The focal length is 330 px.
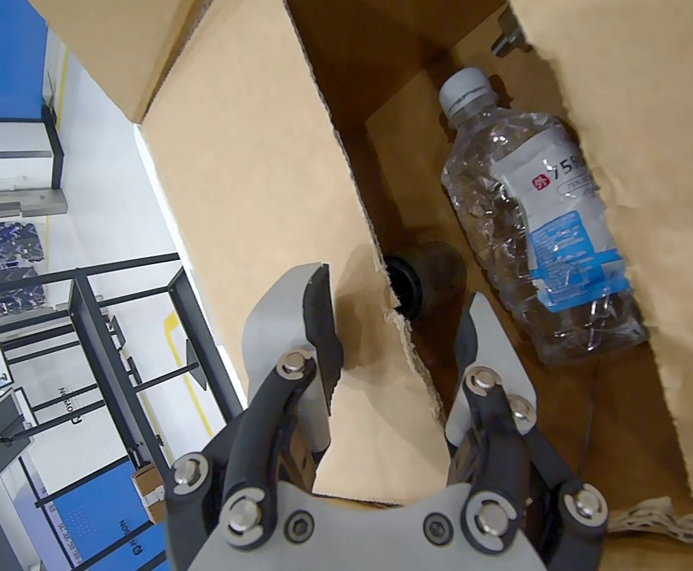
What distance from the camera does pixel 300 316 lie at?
0.099 m

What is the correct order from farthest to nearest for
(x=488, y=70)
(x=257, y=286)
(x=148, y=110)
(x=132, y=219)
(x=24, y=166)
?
(x=24, y=166)
(x=132, y=219)
(x=488, y=70)
(x=148, y=110)
(x=257, y=286)

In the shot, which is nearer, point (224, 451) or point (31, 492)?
point (224, 451)

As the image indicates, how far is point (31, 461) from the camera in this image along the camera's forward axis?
272.3cm

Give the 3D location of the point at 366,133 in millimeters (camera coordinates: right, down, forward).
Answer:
(17, -128, 279)

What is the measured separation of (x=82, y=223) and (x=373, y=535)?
13.571 feet

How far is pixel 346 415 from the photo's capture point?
0.446 ft

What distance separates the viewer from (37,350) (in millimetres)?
3004

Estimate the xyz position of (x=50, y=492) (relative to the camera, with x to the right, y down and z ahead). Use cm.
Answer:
(-262.6, 181.8, 274.6)

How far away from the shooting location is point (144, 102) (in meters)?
0.184

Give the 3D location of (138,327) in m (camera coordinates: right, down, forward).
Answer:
(-1.876, 0.376, 3.002)

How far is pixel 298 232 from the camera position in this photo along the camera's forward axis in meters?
0.135

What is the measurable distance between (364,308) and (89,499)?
13.505 ft

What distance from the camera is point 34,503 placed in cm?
267.9

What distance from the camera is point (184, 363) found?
2.496 meters

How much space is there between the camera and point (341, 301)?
0.419 ft

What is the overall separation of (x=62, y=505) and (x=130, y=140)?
3.135m

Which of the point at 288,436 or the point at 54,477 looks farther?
the point at 54,477

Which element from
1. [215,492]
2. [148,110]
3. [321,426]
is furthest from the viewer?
[148,110]

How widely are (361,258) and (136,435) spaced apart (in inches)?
49.59

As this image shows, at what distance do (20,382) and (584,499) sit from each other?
4122 mm

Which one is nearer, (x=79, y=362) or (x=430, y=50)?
(x=430, y=50)

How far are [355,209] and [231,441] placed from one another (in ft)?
0.264
